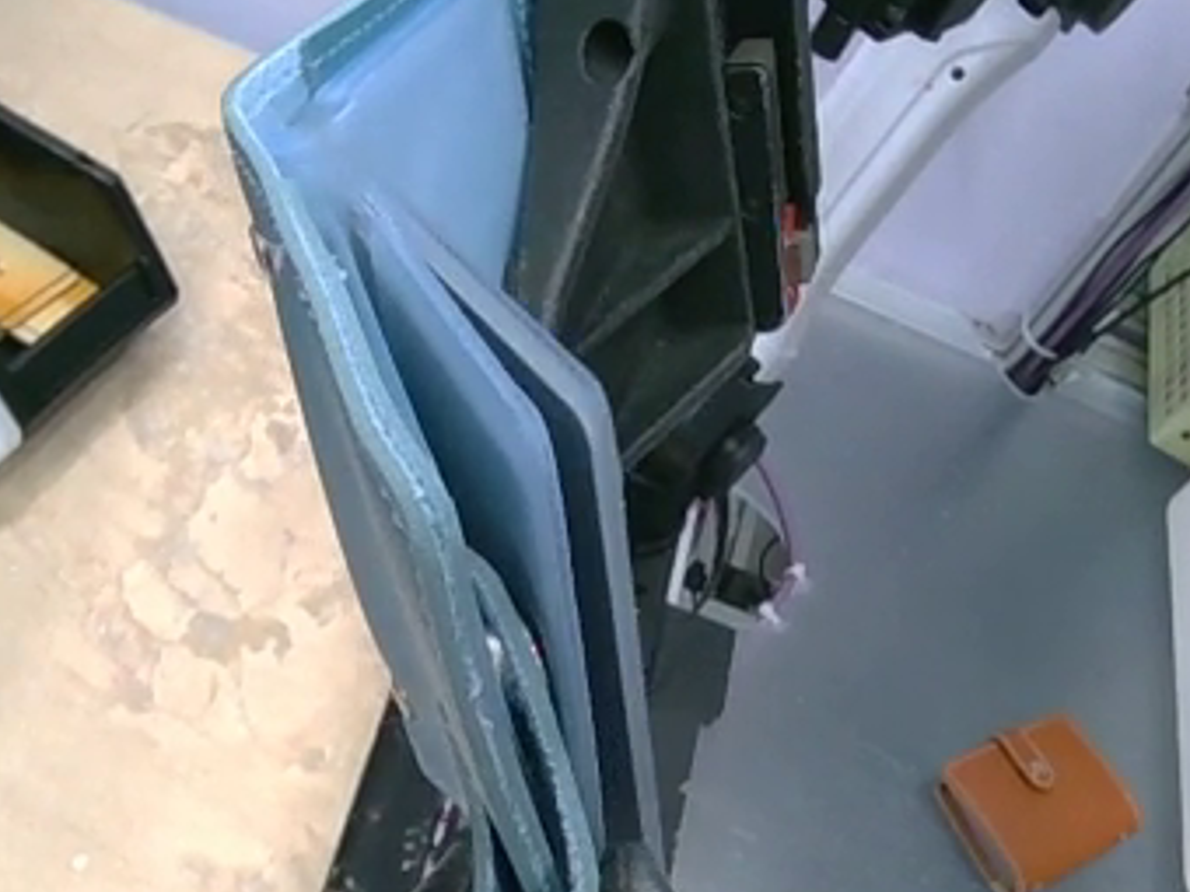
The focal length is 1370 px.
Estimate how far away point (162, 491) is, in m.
0.66
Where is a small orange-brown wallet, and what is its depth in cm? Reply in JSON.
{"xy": [1037, 802], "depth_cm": 72.0}
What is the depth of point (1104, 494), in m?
0.91
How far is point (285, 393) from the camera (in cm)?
71.3
